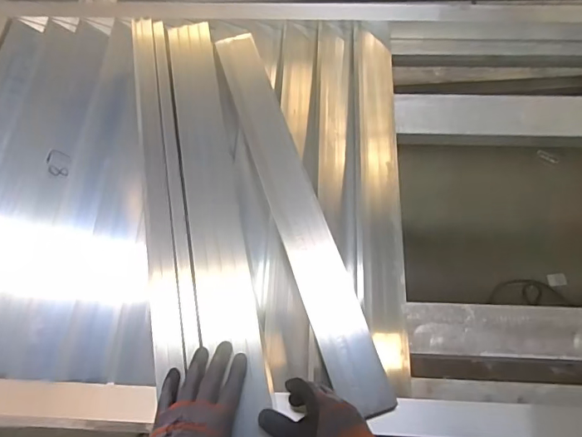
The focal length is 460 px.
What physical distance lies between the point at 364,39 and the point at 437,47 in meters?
0.186

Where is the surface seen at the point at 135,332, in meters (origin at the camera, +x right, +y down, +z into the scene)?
(-0.249, 0.183, 0.745)

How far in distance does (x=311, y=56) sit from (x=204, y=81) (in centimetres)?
26.3

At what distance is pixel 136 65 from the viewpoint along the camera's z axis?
863 millimetres

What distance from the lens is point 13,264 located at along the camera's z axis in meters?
0.792

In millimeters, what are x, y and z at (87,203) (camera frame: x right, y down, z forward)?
(-371, -27, 848)

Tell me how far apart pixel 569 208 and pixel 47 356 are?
1575mm

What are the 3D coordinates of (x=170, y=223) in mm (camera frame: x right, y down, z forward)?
(-188, 8, 724)

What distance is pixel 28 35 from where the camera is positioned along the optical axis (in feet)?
3.321

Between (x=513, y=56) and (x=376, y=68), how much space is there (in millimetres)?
391

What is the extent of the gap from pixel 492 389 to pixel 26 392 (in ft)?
2.666

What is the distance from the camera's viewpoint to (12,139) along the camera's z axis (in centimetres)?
91.2

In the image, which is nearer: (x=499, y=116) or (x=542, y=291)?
(x=499, y=116)

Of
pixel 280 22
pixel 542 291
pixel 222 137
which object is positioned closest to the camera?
pixel 222 137

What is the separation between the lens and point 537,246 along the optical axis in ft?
5.229

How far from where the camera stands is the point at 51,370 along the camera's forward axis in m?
0.704

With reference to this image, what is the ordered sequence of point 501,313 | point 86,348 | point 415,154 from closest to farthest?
point 86,348 → point 501,313 → point 415,154

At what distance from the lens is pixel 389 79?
0.951 metres

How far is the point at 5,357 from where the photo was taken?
72.5cm

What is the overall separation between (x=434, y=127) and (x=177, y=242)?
0.576 metres

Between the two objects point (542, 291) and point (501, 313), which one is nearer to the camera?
point (501, 313)

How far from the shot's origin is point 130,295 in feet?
2.535

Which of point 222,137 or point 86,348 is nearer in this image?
point 86,348
